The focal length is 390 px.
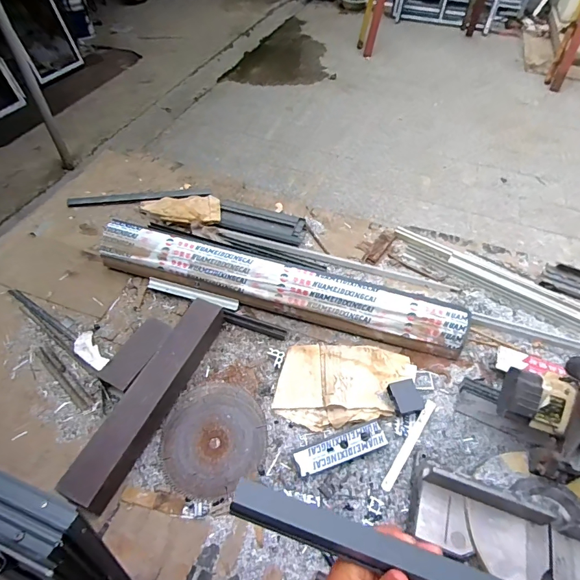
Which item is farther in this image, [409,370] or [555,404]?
[409,370]

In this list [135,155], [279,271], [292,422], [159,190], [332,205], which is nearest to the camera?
[292,422]

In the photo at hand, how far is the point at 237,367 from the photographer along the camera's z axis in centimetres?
103.1

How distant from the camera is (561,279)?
115.1 centimetres

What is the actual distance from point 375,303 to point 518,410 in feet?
1.297

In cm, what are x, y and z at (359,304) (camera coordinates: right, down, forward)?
(18.2, 3.8, 102.3)

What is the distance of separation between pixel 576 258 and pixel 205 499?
248.9 cm

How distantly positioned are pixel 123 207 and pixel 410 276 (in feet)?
3.314

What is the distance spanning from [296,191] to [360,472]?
2021 mm

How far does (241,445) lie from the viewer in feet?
2.952

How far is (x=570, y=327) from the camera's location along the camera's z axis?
1.079 meters

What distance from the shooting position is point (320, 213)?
4.506 feet

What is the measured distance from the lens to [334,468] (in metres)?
0.876

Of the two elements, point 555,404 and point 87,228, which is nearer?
point 555,404

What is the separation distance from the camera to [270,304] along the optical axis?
1.091 m

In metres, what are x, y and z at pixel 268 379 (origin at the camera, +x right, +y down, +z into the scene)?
(-0.056, 0.232, 1.010)

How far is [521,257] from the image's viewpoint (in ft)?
4.099

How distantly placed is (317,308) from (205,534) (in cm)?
56.9

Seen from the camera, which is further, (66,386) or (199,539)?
(66,386)

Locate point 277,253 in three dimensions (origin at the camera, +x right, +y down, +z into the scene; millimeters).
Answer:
(-38, -115, 1240)

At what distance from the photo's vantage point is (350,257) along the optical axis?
1.243 metres

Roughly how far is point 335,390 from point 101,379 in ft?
1.882

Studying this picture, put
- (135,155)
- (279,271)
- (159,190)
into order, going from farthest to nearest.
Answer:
(135,155) > (159,190) > (279,271)
